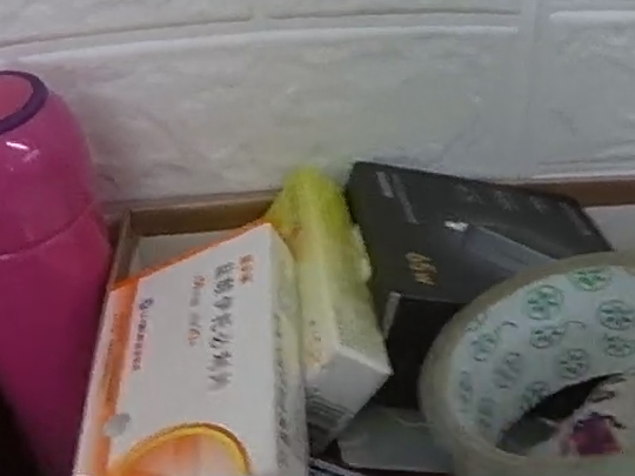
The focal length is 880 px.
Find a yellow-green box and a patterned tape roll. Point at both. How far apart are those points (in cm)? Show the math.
Yellow-green box: pixel (329, 286), depth ≈ 27.8 cm
Patterned tape roll: pixel (594, 403), depth ≈ 26.4 cm
Offset in the image plane ≈ 8.9 cm
Depth offset = 27.8 − 26.4 = 1.4 cm
Distance = √(offset in the image plane² + depth offset²) = √(8.9² + 1.4²) = 9.0 cm
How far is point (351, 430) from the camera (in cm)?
26.9
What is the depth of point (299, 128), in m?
0.338
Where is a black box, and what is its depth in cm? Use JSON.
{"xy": [463, 241], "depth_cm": 30.3}
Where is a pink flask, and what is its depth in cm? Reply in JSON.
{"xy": [18, 276], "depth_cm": 28.2}
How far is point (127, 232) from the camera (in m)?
0.334
